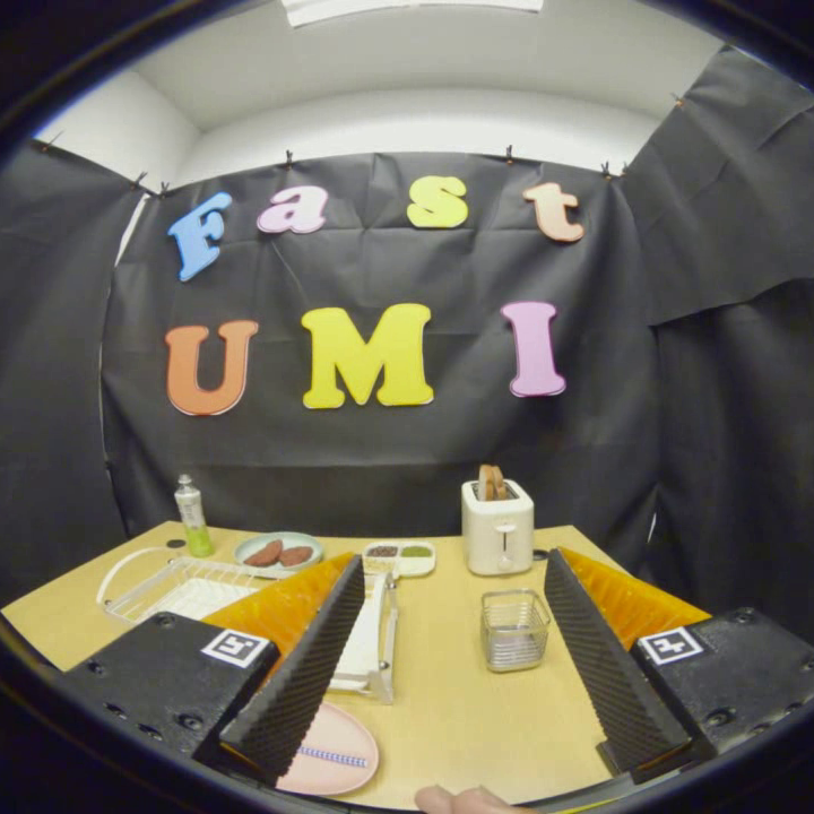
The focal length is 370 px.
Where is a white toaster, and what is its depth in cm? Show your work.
Location: (494, 518)
Edge pixels: (462, 529), (532, 525)
Size in the image = √((532 - 462)² + (529 - 525)²) = 70 px
Real size ≈ 12.9 cm
Depth = focal length · real size / size in the image = 370 · 12.9 / 70 = 68.2 cm
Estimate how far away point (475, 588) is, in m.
0.59
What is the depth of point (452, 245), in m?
0.97
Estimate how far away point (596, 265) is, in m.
1.00
